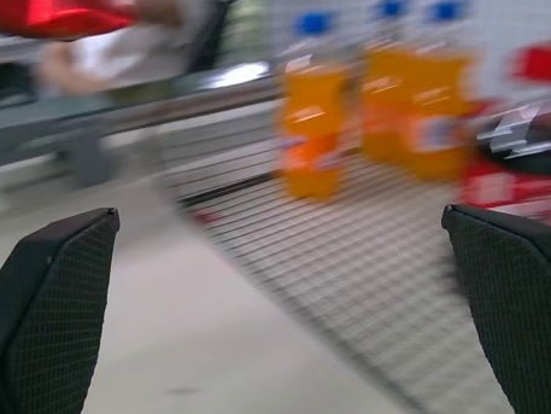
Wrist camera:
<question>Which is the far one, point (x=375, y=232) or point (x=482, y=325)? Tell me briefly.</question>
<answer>Of point (x=375, y=232) and point (x=482, y=325), the more distant from the viewpoint is point (x=375, y=232).</answer>
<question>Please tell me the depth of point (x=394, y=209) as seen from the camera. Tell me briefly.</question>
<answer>Looking through the camera, point (x=394, y=209) is about 43.1 cm away.</answer>
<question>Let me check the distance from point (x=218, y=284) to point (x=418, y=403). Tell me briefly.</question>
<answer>The real-world distance between point (x=218, y=284) and point (x=418, y=403) is approximately 14.6 cm.</answer>
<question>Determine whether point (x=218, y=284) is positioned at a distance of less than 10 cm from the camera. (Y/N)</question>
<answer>N.</answer>
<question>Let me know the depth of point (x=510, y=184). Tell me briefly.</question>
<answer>Point (x=510, y=184) is at a depth of 27.2 cm.</answer>
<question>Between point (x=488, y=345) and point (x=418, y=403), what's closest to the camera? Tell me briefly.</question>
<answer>Comparing point (x=488, y=345) with point (x=418, y=403), the nearer to the camera is point (x=488, y=345).</answer>
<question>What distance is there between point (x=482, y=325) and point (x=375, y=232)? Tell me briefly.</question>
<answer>Between point (x=482, y=325) and point (x=375, y=232), the distance is 31.0 cm.</answer>
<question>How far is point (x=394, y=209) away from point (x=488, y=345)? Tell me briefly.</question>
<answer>Measured in 3D, the distance from point (x=394, y=209) to point (x=488, y=345) is 34.8 cm.</answer>
